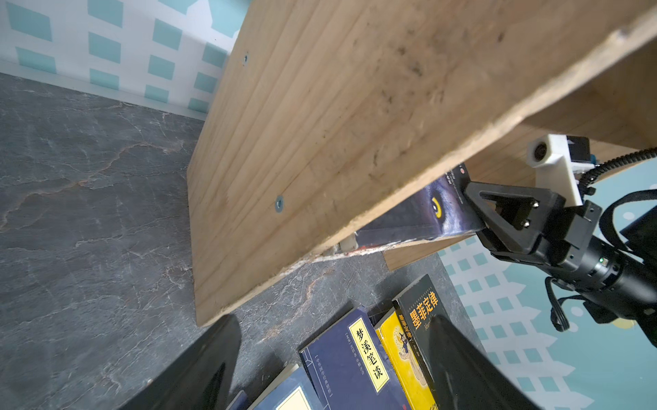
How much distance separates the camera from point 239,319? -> 11.2 in.
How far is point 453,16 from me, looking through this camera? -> 2.7 in.
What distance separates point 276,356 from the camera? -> 11.5 in.
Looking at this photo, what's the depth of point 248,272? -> 6.6 in.
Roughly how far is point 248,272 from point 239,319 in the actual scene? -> 6.2 in.
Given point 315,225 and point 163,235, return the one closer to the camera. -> Point 315,225.
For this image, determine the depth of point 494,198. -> 10.4 in.
